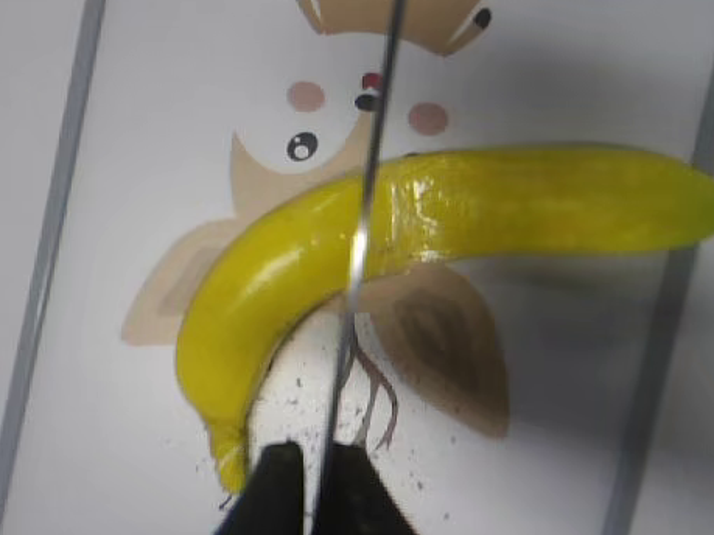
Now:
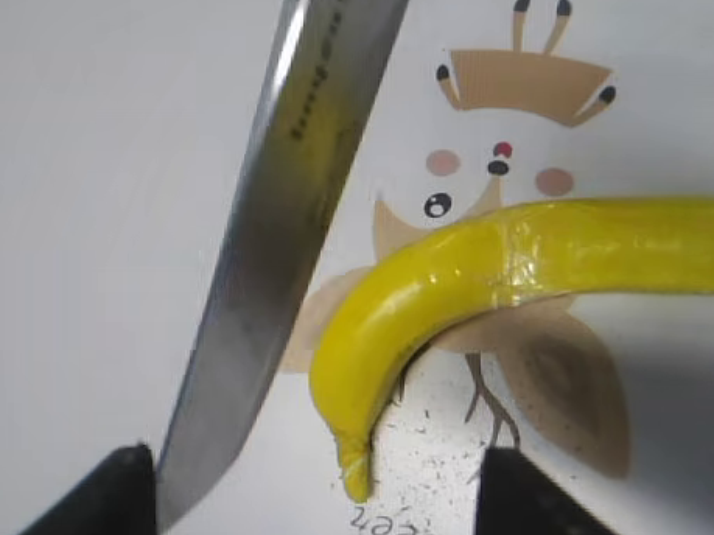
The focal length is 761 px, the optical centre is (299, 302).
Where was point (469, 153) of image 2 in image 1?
[334, 85]
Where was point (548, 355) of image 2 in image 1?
[425, 312]
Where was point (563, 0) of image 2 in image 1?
out of view
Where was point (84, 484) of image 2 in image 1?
on the gripper
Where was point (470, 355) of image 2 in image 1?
[343, 315]
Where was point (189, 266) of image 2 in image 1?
[9, 219]
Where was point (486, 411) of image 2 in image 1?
[361, 375]
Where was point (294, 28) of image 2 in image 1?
out of view
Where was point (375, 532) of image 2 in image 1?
hidden
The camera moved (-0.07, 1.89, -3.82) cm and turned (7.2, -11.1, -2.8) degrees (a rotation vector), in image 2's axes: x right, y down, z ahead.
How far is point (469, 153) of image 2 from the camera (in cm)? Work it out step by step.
Same point in image 1: (334, 85)
Lens distortion: small
Corrected for the turn = (334, 85) rotated by (-7.2, 11.1, 2.8) degrees = (490, 186)
Shift in y = 186 − 153 = 33 px
Pixels from centre = 186 − 302 = -116 px
Depth = (focal length × move down − pixels from centre × move ahead) ÷ shift = (761 × 1.89 − (-116) × (-3.82)) ÷ 33 = (1438.29 − 443.12) ÷ 33 = 995.17 ÷ 33 = 30.2 cm
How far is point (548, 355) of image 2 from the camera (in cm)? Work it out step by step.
Same point in image 1: (425, 312)
Lens distortion: small
Corrected for the turn = (425, 312) rotated by (-7.2, 11.1, 2.8) degrees = (583, 422)
Shift in y = 422 − 355 = 67 px
Pixels from centre = 422 − 302 = 120 px
Depth = (focal length × move down − pixels from centre × move ahead) ÷ shift = (761 × 1.89 − 120 × (-3.82)) ÷ 67 = (1438.29 − (-458.4)) ÷ 67 = 1896.69 ÷ 67 = 28.3 cm
